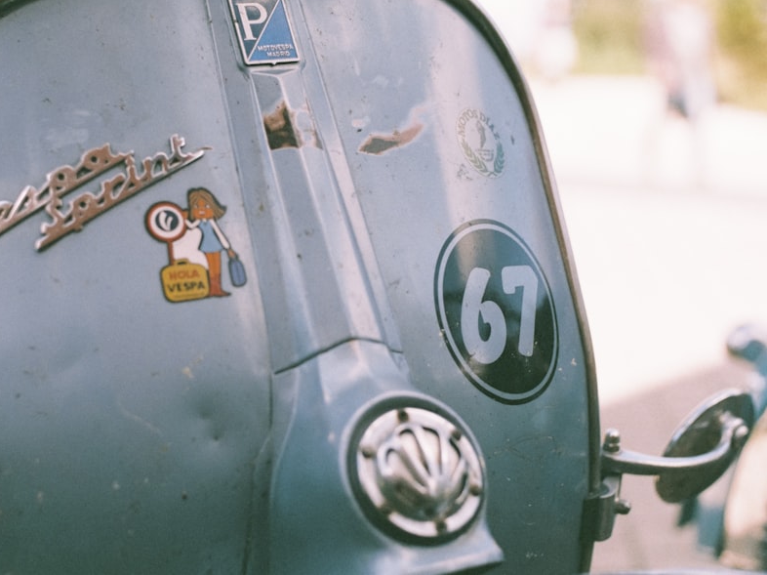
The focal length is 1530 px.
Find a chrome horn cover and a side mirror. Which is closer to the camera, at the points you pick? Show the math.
Chrome horn cover: at (417, 473), depth ~ 85.8 cm
Side mirror: at (679, 456), depth ~ 106.5 cm
Compare the depths: 85.8 < 106.5
Answer: chrome horn cover
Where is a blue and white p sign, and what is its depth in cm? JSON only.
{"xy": [262, 27], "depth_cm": 100.4}
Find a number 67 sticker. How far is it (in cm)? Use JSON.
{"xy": [496, 312], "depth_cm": 101.2}
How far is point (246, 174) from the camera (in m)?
0.977
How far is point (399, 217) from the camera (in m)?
1.006
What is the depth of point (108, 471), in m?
0.916
